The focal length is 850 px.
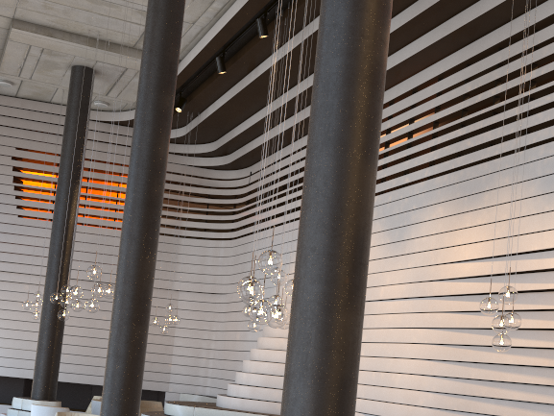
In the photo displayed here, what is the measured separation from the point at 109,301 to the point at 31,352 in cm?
176

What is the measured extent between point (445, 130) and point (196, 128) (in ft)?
21.9

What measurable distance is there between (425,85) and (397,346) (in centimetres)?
330

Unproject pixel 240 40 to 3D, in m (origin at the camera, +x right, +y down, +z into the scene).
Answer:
(-0.51, -2.34, 12.32)

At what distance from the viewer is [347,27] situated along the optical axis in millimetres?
4386

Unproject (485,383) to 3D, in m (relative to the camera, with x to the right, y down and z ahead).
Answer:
(2.22, 1.86, 8.83)

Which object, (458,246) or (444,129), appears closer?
(458,246)

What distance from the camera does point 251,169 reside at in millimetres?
16571

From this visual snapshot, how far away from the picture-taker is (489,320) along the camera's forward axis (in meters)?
8.77

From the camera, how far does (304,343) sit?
13.5 feet

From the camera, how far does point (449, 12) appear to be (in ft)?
31.3

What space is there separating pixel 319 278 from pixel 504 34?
19.5ft

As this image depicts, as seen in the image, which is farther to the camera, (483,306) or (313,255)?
(483,306)

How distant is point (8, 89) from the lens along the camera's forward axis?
1595 cm

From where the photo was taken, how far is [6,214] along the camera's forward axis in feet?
53.1

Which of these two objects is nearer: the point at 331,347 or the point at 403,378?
the point at 331,347

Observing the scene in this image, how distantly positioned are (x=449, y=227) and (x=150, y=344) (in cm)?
845

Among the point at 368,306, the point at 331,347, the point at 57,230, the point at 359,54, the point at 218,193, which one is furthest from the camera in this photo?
the point at 218,193

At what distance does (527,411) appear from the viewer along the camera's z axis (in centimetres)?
841

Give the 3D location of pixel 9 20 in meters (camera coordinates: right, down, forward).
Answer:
(-3.87, -2.68, 12.66)

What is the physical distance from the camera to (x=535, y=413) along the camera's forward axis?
8.33 meters

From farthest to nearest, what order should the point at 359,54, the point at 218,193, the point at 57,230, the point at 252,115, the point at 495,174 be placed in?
1. the point at 218,193
2. the point at 252,115
3. the point at 57,230
4. the point at 495,174
5. the point at 359,54

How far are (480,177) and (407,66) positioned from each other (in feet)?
7.32
